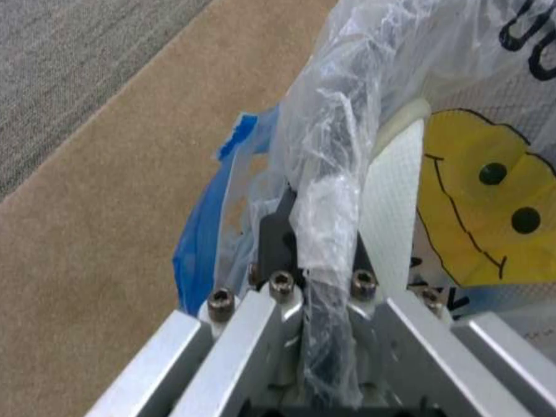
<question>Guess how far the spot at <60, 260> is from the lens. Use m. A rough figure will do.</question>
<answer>About 0.38 metres from the camera.</answer>
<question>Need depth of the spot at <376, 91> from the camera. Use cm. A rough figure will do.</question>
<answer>That's 12 centimetres.</answer>
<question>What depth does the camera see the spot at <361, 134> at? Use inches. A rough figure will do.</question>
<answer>It's about 4 inches away.</answer>
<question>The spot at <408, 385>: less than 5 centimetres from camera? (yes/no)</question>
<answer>no</answer>
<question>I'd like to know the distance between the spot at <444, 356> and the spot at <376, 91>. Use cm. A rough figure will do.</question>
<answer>Roughly 8 centimetres in a straight line.</answer>
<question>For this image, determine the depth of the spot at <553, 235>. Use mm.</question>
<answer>Somewhere near 177 millimetres.</answer>
